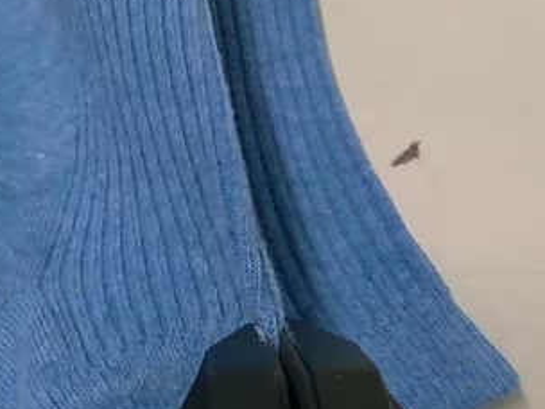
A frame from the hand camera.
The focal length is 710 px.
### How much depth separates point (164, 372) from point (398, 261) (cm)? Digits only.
2.0

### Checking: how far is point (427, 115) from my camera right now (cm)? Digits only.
14.3

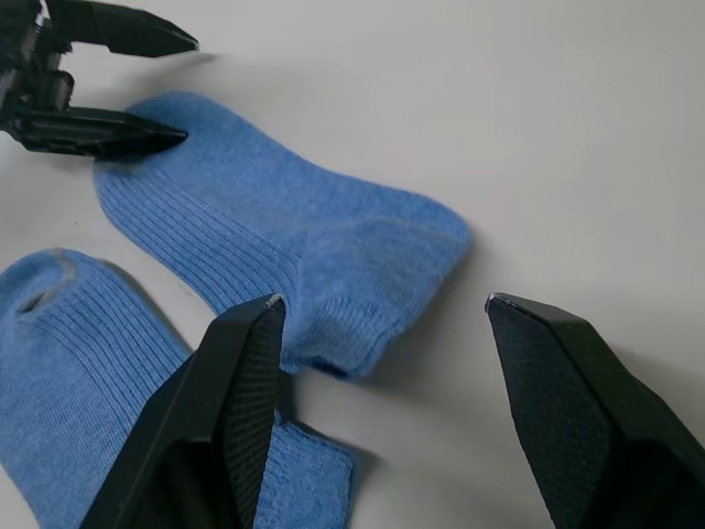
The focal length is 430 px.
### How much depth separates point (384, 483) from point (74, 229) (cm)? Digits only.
10.4

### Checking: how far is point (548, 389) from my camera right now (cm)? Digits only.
7.5

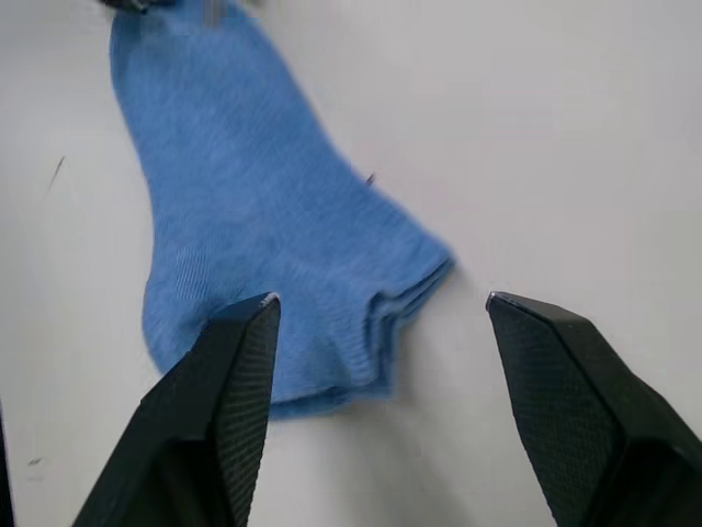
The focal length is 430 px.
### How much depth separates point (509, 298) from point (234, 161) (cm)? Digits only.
8.4

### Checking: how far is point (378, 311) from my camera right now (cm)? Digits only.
13.7

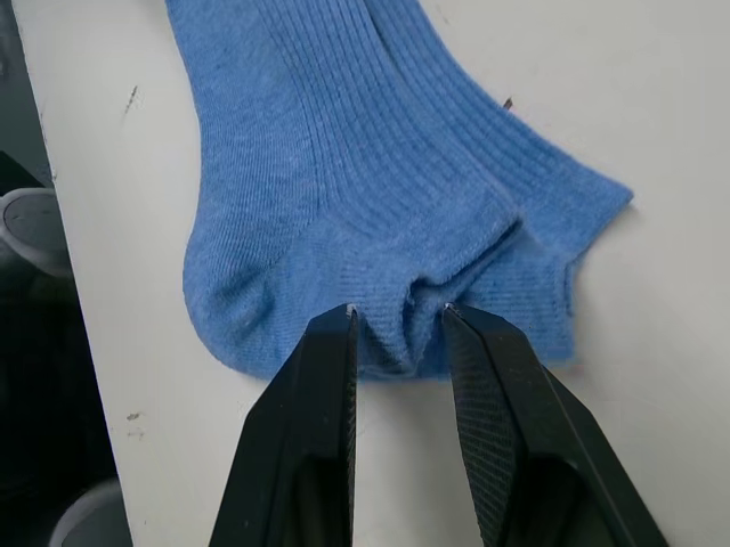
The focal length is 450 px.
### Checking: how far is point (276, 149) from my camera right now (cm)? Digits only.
14.6

